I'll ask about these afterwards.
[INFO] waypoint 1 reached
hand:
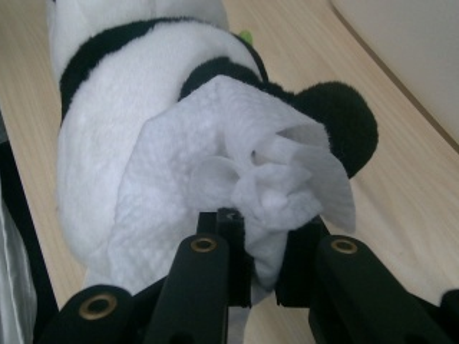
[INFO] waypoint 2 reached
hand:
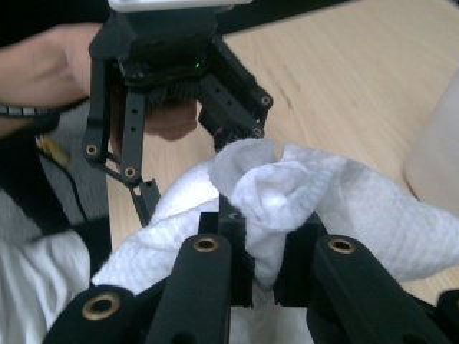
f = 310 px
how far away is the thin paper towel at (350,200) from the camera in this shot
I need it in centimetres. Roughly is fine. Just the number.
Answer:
10
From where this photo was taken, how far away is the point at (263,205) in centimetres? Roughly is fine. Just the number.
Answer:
8
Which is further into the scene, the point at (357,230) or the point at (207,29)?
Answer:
point at (207,29)
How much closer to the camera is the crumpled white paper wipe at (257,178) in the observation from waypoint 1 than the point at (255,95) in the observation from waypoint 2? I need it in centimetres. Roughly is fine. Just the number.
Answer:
11
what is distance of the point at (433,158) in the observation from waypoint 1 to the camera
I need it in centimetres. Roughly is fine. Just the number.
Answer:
25
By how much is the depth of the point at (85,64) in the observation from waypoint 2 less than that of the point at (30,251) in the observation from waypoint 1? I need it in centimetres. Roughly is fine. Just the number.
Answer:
10
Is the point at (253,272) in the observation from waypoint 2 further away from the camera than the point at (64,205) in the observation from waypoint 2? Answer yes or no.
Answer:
No.
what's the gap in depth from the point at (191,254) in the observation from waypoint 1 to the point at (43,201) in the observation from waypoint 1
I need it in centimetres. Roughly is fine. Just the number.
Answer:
18
